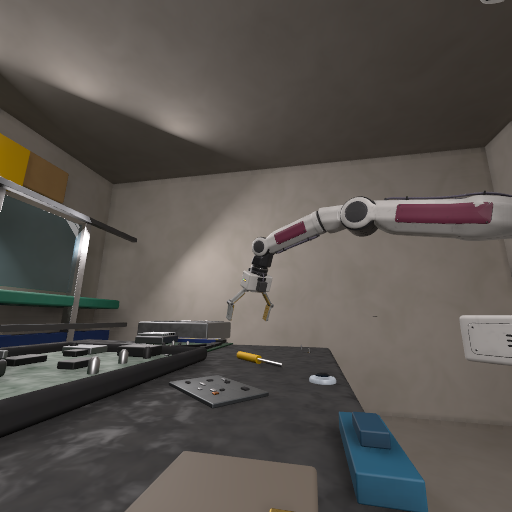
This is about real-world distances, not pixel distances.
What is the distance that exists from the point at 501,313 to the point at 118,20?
3.819 m

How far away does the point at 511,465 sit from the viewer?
1.655 m

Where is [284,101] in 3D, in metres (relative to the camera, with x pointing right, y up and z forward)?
(0.244, 1.322, 2.277)

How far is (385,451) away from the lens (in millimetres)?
267

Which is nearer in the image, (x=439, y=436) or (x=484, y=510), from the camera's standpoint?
(x=484, y=510)

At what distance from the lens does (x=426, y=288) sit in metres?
2.647

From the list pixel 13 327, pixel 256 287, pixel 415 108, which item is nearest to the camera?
pixel 256 287

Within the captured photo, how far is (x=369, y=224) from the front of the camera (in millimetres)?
722

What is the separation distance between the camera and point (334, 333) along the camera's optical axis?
2726mm

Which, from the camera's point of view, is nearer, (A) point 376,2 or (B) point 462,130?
(A) point 376,2

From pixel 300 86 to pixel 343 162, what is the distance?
4.031ft

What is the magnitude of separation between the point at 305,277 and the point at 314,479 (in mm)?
2758

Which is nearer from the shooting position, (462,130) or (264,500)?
(264,500)

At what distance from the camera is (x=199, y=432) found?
36.2cm

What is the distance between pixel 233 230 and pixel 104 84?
1.788 m

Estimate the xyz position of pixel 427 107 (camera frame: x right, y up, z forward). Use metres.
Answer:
(1.496, 1.295, 2.320)

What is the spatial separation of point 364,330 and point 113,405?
2629mm

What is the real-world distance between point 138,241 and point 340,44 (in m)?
2.945

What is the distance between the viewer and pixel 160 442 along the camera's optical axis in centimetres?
33.2

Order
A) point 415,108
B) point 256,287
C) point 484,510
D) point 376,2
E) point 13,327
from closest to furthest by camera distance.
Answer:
point 256,287 < point 484,510 < point 376,2 < point 13,327 < point 415,108

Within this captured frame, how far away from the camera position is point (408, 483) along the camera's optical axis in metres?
0.221

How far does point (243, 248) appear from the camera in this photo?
313.6cm

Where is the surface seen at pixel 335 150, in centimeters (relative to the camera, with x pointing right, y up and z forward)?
(87.5, 116.2, 293.0)
